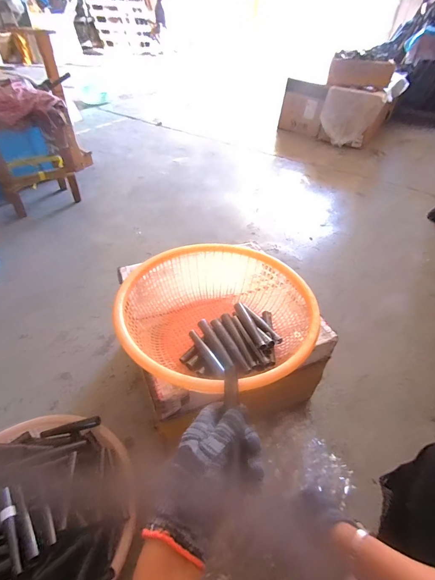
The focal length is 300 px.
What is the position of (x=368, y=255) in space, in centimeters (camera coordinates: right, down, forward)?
(77.0, -17.4, 153.3)

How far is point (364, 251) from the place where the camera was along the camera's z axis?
1554 millimetres

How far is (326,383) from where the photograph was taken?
954 millimetres

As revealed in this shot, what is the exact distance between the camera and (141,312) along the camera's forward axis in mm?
709

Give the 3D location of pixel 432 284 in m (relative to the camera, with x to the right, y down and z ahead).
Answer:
(0.997, -0.025, 1.381)

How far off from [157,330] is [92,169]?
5.231 feet

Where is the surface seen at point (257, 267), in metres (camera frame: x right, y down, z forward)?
(0.102, -0.056, 0.766)

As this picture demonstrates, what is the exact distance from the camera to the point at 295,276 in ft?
2.260

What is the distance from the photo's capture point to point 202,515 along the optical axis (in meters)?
0.251

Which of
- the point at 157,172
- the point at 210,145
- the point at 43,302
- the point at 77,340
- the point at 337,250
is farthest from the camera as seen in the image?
the point at 210,145

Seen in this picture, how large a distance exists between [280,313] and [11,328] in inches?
35.81

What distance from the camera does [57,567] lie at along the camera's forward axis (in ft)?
1.657

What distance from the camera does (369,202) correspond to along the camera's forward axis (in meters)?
1.973

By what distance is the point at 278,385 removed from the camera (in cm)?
87.0

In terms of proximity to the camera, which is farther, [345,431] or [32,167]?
[32,167]

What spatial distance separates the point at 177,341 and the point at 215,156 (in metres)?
1.947

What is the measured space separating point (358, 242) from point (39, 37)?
1.943 m

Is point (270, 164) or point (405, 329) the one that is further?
point (270, 164)

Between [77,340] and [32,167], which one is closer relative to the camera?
[77,340]

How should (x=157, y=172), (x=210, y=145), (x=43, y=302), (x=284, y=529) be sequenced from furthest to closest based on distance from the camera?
(x=210, y=145)
(x=157, y=172)
(x=43, y=302)
(x=284, y=529)

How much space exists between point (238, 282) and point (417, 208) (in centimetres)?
165.2

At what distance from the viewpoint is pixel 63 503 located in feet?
1.804

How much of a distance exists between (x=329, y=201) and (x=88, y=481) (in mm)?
1906
